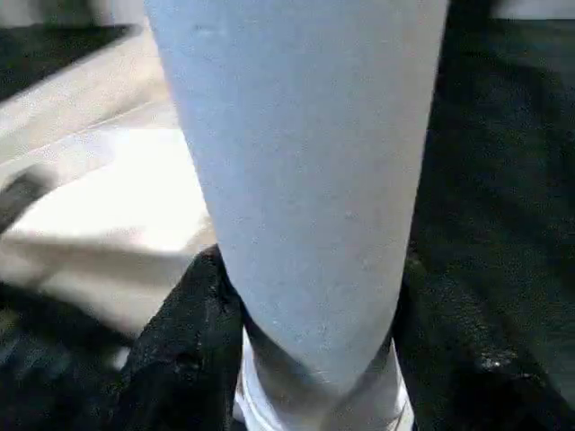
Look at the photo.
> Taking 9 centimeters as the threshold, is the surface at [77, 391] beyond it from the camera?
Yes
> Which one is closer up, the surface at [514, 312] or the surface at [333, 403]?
The surface at [333, 403]
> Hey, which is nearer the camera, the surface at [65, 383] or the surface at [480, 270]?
The surface at [65, 383]
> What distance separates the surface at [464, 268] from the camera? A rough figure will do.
20 centimeters
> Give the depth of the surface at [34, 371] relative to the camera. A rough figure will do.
18 centimeters
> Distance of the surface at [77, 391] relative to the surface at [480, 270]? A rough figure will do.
22 centimeters
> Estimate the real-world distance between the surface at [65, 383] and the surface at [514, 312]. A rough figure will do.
23 centimeters
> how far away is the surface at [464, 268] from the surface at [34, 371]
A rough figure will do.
24 centimeters
